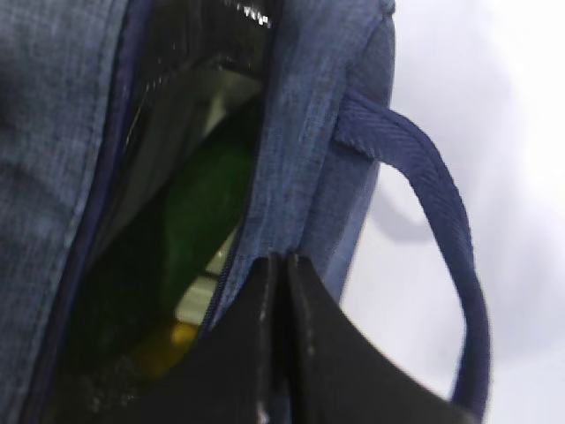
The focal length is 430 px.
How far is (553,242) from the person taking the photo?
290 millimetres

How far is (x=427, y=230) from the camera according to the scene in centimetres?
29.6

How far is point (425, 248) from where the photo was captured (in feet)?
0.96

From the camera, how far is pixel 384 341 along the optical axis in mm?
282

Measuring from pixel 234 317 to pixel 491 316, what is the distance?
249 mm

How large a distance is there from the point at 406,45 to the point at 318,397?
31.7 cm

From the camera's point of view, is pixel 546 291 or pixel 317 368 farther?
pixel 546 291

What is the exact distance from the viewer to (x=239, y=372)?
0.07 meters

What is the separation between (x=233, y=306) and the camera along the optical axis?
0.296ft

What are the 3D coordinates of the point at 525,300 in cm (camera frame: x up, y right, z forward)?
(-6.8, 15.6, 28.3)

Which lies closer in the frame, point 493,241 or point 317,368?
point 317,368

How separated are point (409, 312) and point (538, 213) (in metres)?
0.11

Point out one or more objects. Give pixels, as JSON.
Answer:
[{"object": "yellow lemon", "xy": [177, 339]}, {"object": "green cucumber", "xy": [207, 208]}]

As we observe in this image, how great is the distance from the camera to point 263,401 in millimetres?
60

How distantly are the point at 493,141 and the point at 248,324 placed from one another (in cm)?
28.2

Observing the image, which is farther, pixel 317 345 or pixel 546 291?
pixel 546 291

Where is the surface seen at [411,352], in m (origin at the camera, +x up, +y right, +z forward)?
(-0.101, 0.082, 0.280)

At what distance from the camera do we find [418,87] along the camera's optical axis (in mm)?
322
